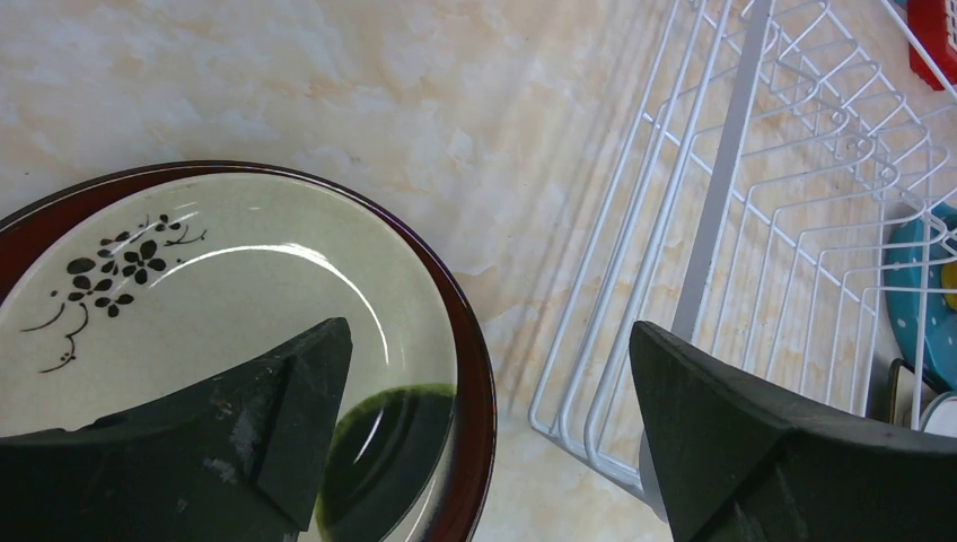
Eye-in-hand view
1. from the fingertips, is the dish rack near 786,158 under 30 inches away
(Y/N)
Y
